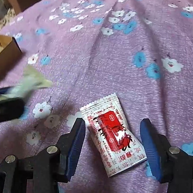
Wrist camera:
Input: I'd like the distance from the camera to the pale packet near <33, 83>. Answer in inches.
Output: 5.0 in
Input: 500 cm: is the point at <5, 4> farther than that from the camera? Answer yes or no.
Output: no
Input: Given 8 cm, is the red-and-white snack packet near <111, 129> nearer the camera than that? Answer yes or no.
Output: no
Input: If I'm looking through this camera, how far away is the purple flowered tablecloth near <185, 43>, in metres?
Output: 0.164 m
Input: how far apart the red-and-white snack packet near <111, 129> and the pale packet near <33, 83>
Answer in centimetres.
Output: 8.2 cm
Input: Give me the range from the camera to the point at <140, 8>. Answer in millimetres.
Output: 237 mm
